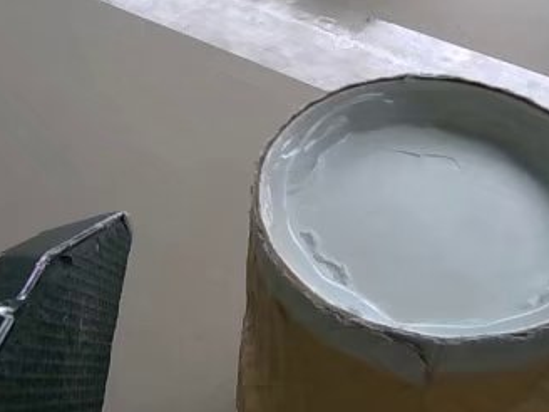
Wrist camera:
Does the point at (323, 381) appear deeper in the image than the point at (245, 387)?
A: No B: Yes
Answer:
A
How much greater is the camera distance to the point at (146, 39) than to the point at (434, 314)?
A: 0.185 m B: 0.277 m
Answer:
A
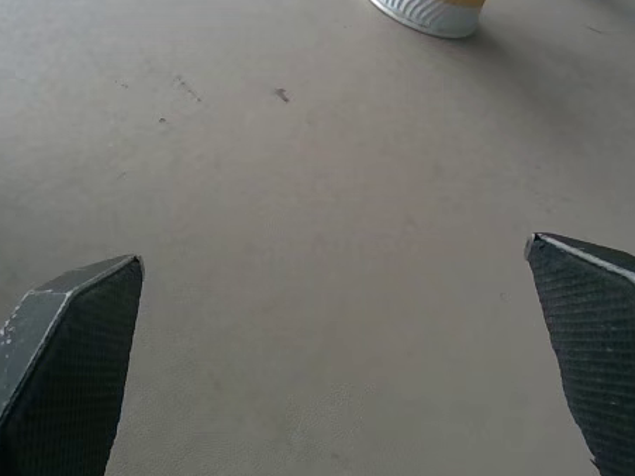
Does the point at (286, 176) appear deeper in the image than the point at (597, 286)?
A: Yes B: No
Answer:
A
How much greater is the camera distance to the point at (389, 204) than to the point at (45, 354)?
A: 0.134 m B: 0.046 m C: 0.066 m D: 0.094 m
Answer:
A
